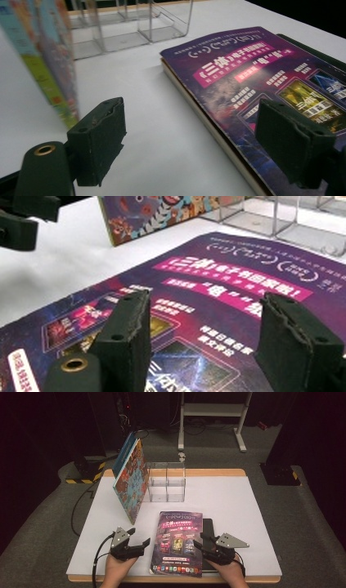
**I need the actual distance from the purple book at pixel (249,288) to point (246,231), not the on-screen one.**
0.190 meters

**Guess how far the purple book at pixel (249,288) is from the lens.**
0.200 meters

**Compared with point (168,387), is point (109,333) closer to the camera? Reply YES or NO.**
YES

